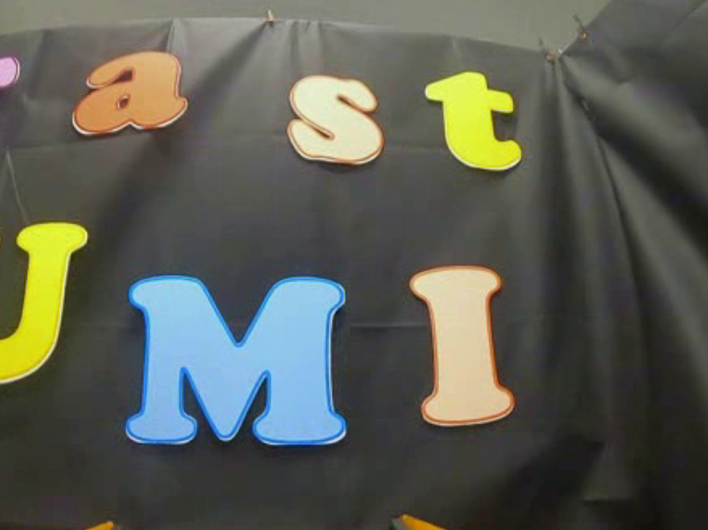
Out of the spot at pixel (279, 187) and the spot at pixel (141, 0), closest to the camera is the spot at pixel (279, 187).
For the spot at pixel (387, 134) versus the spot at pixel (278, 345), closer to the camera is the spot at pixel (278, 345).
The distance of the spot at pixel (526, 152) from the spot at pixel (328, 271) is about 23 inches.
The spot at pixel (18, 522) sits 24 inches from the camera.
